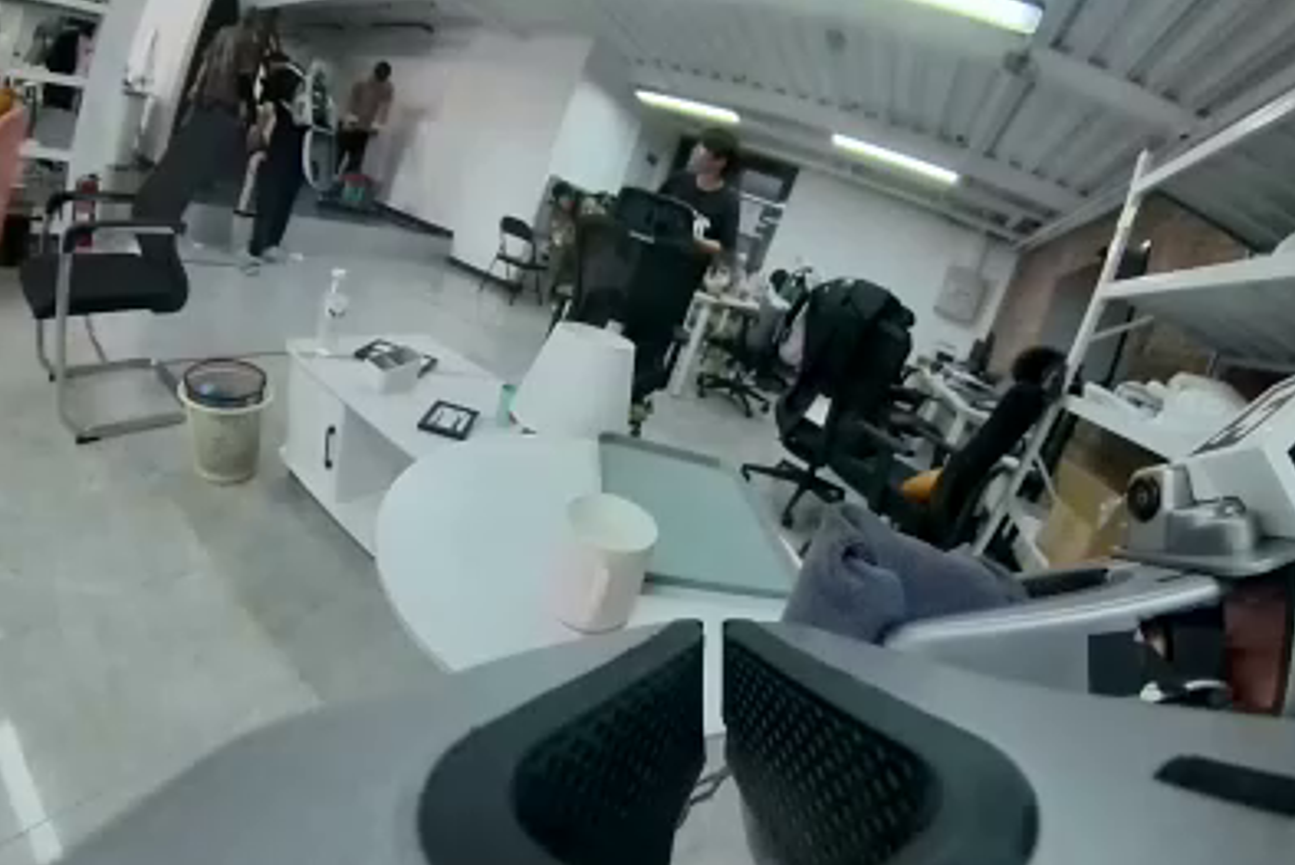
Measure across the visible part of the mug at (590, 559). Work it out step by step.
Physical span ≈ 6.7 cm
Edges: (561, 550), (642, 577)
Span in pixels = sqrt((642 - 561)^2 + (577 - 550)^2) = 85 px
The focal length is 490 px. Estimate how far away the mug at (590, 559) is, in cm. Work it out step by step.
Depth = focal length * physical span / span in pixels = 490 * 6.7 / 85 = 38.6 cm
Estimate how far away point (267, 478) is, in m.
1.136
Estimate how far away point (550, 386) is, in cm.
78.1
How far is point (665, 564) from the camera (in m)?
0.516
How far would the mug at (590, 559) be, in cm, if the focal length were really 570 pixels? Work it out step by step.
Depth = focal length * physical span / span in pixels = 570 * 6.7 / 85 = 44.9 cm
